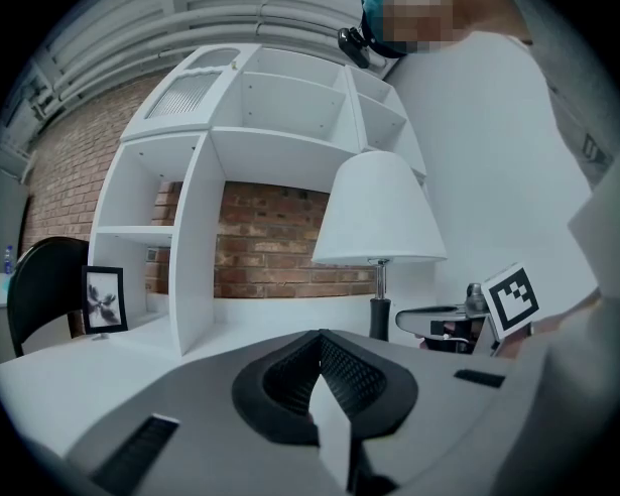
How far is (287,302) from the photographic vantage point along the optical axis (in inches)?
19.97

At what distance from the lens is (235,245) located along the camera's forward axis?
21.30 inches

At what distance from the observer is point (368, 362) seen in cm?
5.8

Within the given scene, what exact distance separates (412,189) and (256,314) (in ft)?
1.724

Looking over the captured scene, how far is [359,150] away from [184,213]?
0.452 metres

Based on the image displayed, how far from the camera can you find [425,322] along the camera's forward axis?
0.521 feet

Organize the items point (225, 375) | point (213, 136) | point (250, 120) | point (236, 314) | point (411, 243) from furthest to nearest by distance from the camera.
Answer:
point (250, 120), point (236, 314), point (213, 136), point (411, 243), point (225, 375)

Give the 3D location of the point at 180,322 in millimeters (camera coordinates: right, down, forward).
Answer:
(-252, 143, 227)

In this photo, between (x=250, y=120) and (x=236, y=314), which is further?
(x=250, y=120)

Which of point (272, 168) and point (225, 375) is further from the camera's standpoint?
point (272, 168)

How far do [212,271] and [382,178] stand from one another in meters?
0.495

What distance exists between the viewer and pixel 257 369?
55mm

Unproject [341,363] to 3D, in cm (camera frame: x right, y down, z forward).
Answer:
(1.8, 6.7, 7.4)

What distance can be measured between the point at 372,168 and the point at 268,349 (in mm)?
230

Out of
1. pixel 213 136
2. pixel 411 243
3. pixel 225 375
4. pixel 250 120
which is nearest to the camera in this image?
pixel 225 375

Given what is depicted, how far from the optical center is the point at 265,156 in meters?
0.391

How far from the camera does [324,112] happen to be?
0.503 m

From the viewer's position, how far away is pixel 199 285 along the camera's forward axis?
1.069ft

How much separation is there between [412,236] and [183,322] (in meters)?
0.411

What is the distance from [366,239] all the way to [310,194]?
543 millimetres

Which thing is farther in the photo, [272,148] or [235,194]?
[235,194]

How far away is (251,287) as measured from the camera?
53.7 cm

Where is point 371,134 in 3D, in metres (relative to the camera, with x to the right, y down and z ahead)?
(0.286, -0.538, 0.593)
